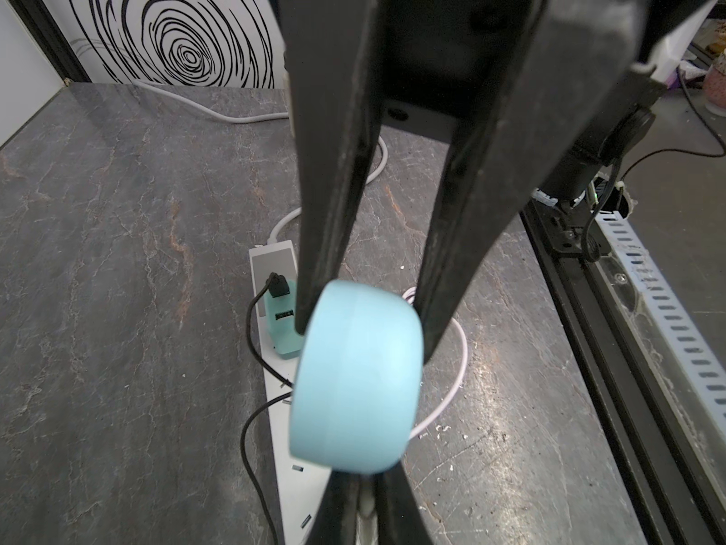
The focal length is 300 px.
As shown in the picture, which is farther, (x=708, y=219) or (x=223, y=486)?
(x=708, y=219)

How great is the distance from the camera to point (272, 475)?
9.02 inches

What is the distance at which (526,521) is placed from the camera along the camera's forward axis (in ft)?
0.714

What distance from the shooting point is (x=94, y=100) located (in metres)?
0.505

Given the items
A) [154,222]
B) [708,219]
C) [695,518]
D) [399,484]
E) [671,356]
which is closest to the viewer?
[399,484]

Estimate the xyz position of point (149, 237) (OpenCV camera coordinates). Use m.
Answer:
(-0.243, -0.037, 0.351)

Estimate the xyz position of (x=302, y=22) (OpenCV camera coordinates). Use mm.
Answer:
(-12, -45, 60)

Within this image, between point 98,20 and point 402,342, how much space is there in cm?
75.2

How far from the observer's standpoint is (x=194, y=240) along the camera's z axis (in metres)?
0.351

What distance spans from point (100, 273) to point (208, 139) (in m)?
0.231

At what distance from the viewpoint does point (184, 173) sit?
412 millimetres

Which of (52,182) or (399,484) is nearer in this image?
(399,484)

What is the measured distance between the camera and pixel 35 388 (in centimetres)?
25.9

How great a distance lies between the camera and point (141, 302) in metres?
0.305

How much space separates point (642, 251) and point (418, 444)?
0.344 metres

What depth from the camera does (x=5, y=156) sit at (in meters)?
0.421

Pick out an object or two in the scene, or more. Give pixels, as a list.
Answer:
- white cable [464,358]

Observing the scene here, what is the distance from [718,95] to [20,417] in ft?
3.291
